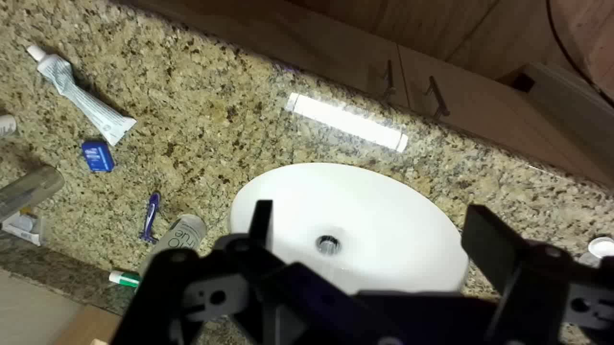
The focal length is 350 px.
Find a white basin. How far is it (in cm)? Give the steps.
Position in the image: (337, 200)
Edge pixels: (255, 177), (463, 283)
Apparent size = √((463 − 255)² + (283 − 177)²) = 233 px
Physical size ≈ 39.6 cm
Depth = focal length × physical size / apparent size = 350 × 39.6 / 233 = 59.5 cm
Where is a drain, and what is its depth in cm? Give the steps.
Position in the image: (327, 243)
Edge pixels: (316, 245), (340, 245)
Apparent size = 340 − 316 = 24 px
Physical size ≈ 4.5 cm
Depth = focal length × physical size / apparent size = 350 × 4.5 / 24 = 65.6 cm
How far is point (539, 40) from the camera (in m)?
1.210
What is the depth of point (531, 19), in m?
1.185
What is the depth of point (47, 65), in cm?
50.8
